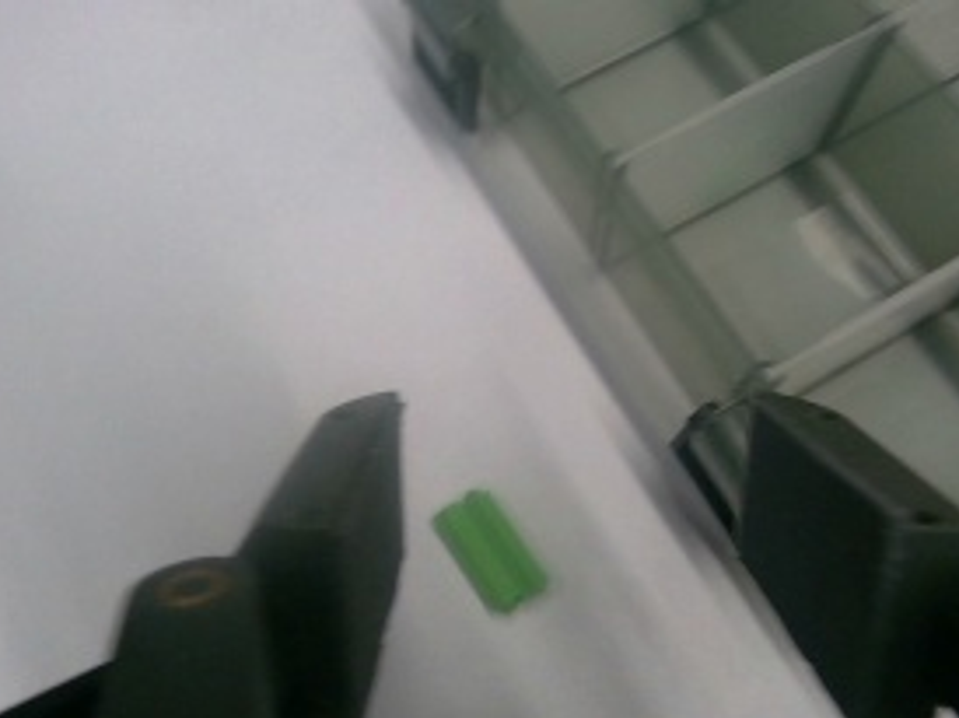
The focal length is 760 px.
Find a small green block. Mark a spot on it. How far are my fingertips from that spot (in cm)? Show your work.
Where the fingertips would meet: at (562, 464), depth: about 11.2 cm
Small green block: at (491, 548), depth: about 16.0 cm
Ahead = object depth - fingertip depth = 16.0 - 11.2 = 4.8 cm
Right of the fingertips: about -1.1 cm
Down from the fingertips: about 2.0 cm
Distance = sqrt(ahead^2 + right^2 + down^2) = sqrt(4.8^2 + (-1.1)^2 + 2.0^2) = 5.3 cm
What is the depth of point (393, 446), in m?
0.102
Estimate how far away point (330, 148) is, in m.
0.194
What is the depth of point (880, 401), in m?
0.166
